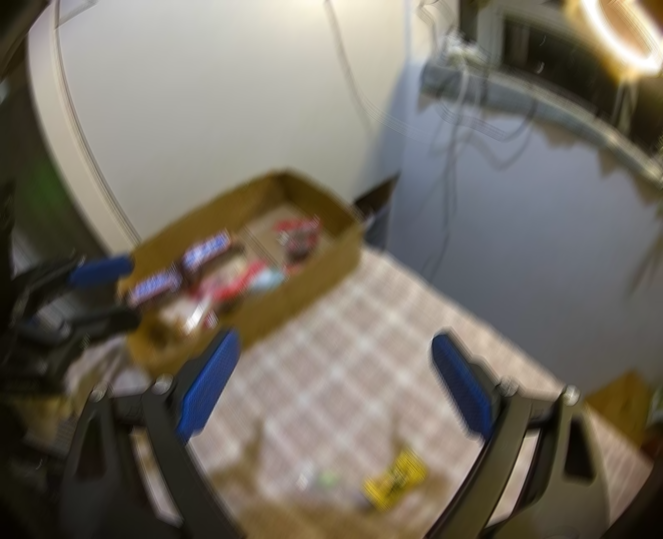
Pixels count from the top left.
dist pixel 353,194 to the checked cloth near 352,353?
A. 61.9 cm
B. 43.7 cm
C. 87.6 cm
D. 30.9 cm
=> B
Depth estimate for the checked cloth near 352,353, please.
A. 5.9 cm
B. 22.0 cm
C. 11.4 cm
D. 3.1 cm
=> B
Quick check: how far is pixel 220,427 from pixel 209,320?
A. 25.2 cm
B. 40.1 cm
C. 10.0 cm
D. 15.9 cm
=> C
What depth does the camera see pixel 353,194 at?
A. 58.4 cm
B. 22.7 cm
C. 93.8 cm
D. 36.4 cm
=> A
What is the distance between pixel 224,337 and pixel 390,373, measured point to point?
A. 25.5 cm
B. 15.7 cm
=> B
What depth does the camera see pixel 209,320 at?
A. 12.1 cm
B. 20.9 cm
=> B
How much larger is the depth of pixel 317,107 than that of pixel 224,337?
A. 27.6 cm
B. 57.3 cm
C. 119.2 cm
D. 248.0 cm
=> A
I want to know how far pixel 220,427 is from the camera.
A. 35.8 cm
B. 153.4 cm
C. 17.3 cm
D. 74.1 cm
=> C
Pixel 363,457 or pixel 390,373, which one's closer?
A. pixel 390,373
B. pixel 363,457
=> B
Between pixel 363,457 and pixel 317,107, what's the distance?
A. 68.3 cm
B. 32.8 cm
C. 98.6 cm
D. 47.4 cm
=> D
